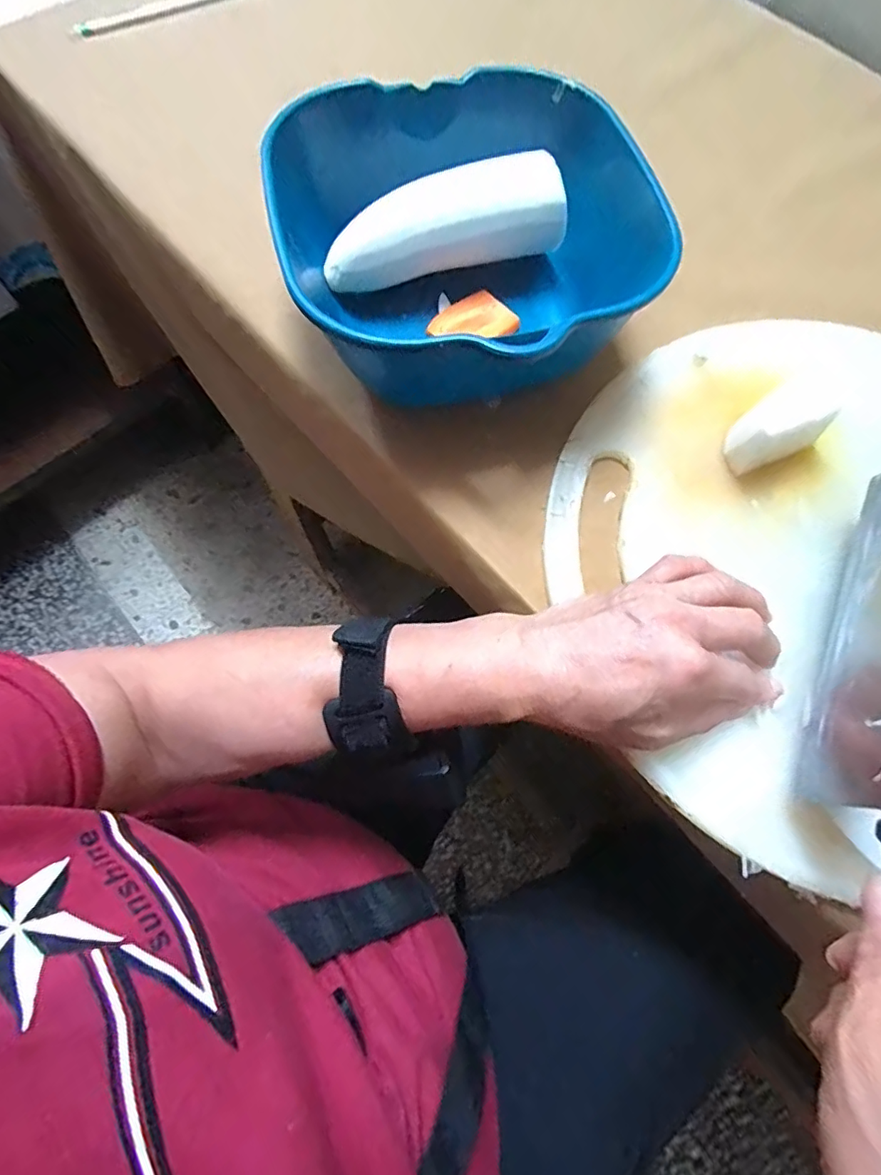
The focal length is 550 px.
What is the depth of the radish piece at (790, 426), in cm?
32.4
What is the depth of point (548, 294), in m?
0.309
